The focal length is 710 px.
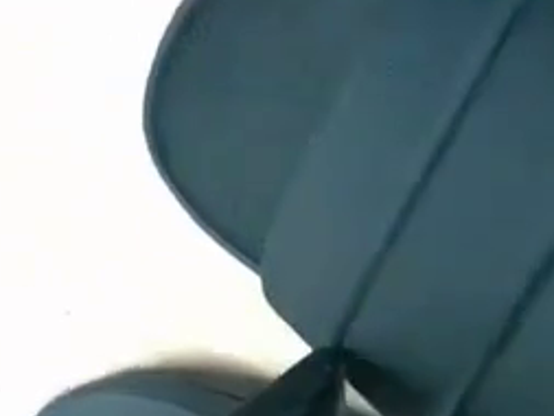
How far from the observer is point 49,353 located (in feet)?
0.687

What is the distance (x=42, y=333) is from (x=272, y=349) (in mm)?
73

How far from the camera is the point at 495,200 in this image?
8.9cm

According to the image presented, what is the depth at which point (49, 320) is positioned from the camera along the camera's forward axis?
208 millimetres

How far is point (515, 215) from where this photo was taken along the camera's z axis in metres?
0.087

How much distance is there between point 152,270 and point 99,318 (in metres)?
0.023

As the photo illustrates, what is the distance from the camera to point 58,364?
0.208 meters

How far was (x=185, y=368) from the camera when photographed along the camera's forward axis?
185 millimetres

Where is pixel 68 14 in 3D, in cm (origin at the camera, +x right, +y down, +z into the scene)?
(-5.1, -4.9, 19.7)

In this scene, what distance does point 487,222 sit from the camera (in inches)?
3.53

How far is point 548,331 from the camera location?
84mm

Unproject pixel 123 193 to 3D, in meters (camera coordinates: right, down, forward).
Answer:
(-0.037, -0.003, 0.190)

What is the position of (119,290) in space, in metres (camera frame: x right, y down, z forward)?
(-0.039, 0.021, 0.193)

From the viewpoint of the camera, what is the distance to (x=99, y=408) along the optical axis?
18.2 centimetres
